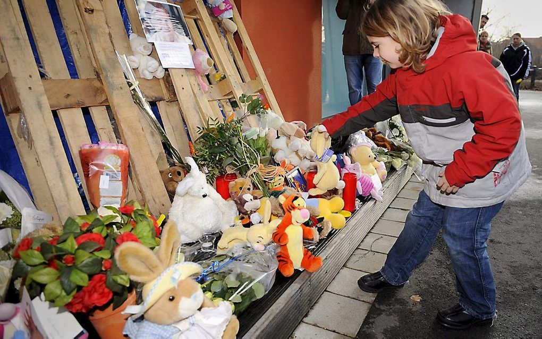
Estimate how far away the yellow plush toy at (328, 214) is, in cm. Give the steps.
Edge pixels: (306, 203), (343, 203)
True size: about 24.1 cm
Size in the image = 343 - 306 = 37 px
Focal length: about 360 px
Depth = focal length * true size / size in the image = 360 * 24.1 / 37 = 234.5 cm
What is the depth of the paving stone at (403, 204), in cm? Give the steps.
Edge pixels: (389, 206), (416, 200)
True size: about 25.5 cm
Size in the image = sqrt((416 - 389)^2 + (206 - 200)^2) = 28 px
Depth = focal length * true size / size in the image = 360 * 25.5 / 28 = 327.9 cm
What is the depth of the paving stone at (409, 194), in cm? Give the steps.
Edge pixels: (399, 192), (418, 197)
True size: about 19.0 cm
Size in the image = sqrt((418 - 399)^2 + (197 - 192)^2) = 20 px
Depth = focal length * true size / size in the image = 360 * 19.0 / 20 = 342.0 cm
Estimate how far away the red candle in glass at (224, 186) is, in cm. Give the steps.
Edge pixels: (226, 173), (226, 199)
True size: about 16.8 cm
Size in the image = 199 - 173 = 26 px
Depth = focal length * true size / size in the image = 360 * 16.8 / 26 = 232.6 cm
